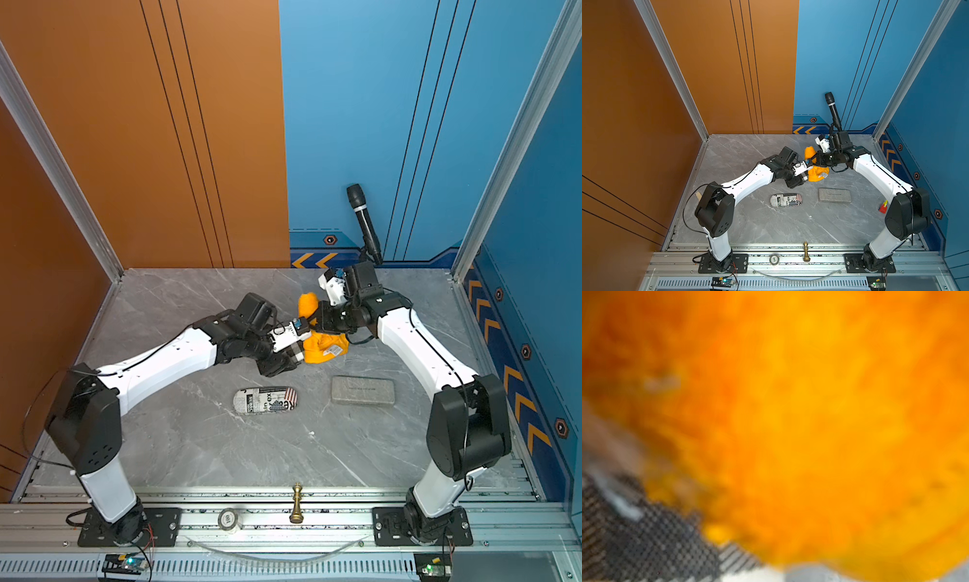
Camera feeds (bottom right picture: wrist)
> What's the depth of the point at (894, 328) in this frame?
~5.8 cm
> Say how much deeper the point at (963, 572) sits than the point at (799, 298).
~20.1 cm
> Has the orange fleecy cloth @ (838, 340) got more than 8.8 cm of space between it and the camera?
No
> From the camera's point of view, is the point at (874, 299) more than 2.6 cm away?
Yes
> How far away from the viewer does the point at (608, 577) sit?
~5.8 cm
> Tell me the distance from the viewpoint to the point at (846, 353).
~5.8 cm
